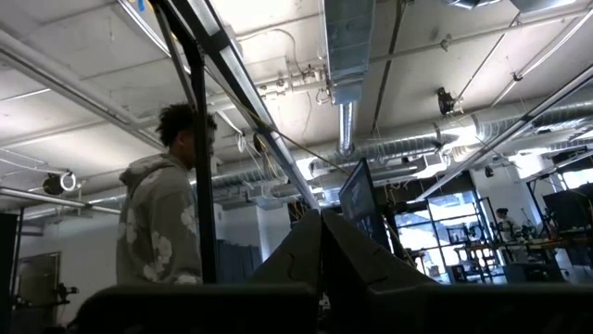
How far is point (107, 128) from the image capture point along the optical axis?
3250mm

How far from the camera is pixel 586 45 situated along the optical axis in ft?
9.946

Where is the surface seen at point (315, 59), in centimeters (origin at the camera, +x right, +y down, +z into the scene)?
(19.7, -103.8, 283.3)

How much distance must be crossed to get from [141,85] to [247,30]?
3.762 ft

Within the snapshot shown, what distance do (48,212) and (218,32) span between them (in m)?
4.754

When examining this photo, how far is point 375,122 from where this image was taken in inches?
153.30

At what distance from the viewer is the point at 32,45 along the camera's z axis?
2213 mm

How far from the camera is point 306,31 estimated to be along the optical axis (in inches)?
99.15

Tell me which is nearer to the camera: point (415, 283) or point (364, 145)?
point (415, 283)

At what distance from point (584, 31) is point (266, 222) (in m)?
4.534

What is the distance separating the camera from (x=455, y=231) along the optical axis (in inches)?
170.24

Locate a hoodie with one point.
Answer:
(162, 223)

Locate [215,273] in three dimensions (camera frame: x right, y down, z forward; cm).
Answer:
(-19.2, 25.2, 72.3)

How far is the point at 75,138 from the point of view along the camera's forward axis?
3317 mm

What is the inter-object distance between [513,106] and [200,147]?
4244 mm

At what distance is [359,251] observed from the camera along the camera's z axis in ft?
0.236

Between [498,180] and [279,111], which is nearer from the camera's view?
[279,111]

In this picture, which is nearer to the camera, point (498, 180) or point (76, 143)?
point (76, 143)
